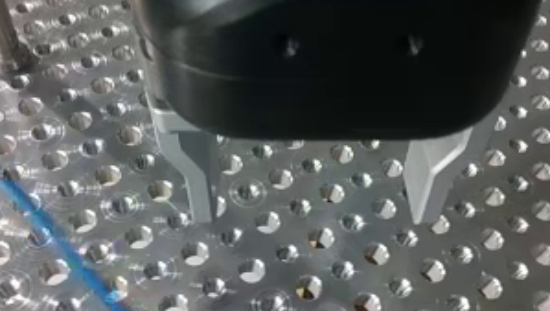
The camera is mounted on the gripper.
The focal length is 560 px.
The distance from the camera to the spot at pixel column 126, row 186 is 7.9 inches.
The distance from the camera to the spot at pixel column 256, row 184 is 8.2 inches.
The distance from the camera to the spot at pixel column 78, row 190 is 7.8 inches.
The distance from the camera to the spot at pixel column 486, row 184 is 8.7 inches.
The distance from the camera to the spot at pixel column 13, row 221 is 7.4 inches.
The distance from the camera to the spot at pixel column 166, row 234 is 7.5 inches.
